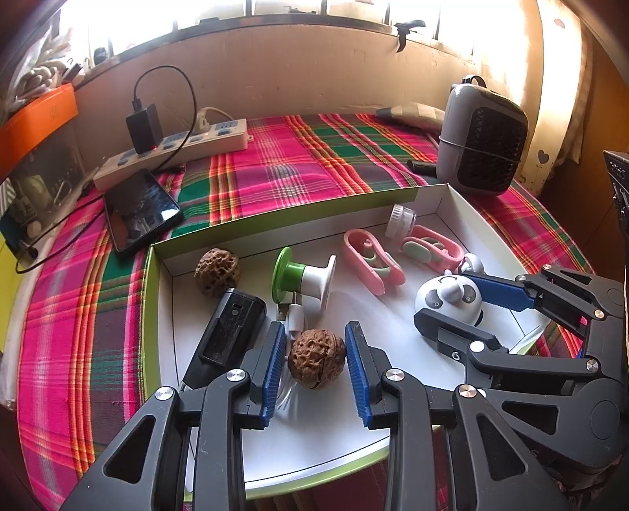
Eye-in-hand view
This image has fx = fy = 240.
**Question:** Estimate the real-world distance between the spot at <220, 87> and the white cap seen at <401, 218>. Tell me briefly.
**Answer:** Around 41.6 cm.

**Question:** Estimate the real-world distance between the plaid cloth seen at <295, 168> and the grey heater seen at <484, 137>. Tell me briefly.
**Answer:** Around 21.2 cm.

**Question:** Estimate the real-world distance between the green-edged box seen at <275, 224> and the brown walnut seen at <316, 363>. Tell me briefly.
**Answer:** Around 9.4 cm.

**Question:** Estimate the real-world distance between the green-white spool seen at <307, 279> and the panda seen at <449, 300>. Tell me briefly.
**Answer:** Around 8.6 cm.

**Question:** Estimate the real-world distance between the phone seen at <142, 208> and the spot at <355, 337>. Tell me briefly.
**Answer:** Around 23.7 cm.

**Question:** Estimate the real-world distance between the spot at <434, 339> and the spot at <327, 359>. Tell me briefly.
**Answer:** Around 6.7 cm.

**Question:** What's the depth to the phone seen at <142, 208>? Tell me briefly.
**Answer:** Roughly 20.2 cm.

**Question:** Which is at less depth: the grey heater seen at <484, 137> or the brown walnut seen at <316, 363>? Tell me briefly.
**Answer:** The brown walnut is the nearer one.

